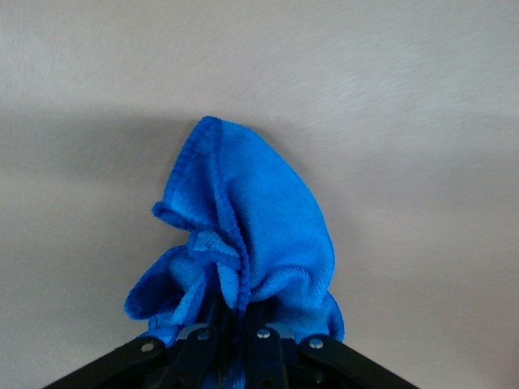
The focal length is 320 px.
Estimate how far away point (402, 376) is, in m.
0.20
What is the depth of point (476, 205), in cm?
17.7
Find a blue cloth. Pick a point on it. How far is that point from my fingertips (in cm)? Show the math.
Where the fingertips would meet: pixel (240, 309), depth ≈ 16.4 cm
Blue cloth: pixel (253, 219), depth ≈ 13.1 cm
Ahead = object depth − fingertip depth = 13.1 − 16.4 = -3.3 cm
Right of the fingertips ≈ 0.8 cm
Down from the fingertips ≈ -5.0 cm
Total distance = √(ahead² + right² + down²) = √((-3.3)² + 0.8² + (-5.0)²) = 6.0 cm
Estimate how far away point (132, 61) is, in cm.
15.6
